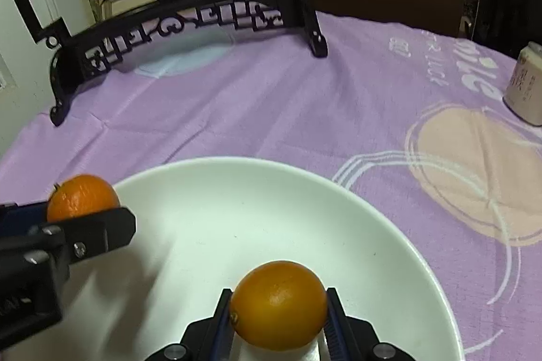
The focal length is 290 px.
The cloth @ <517, 214> has a depth from the camera of 170 mm.
The depth of the yellow-orange round fruit @ <278, 306> is 98 mm.
From the image, the width of the yellow-orange round fruit @ <278, 306> is estimated at 36 mm.
The direct distance between the yellow-orange round fruit @ <278, 306> and the cloth @ <517, 214> works out to 199 mm.
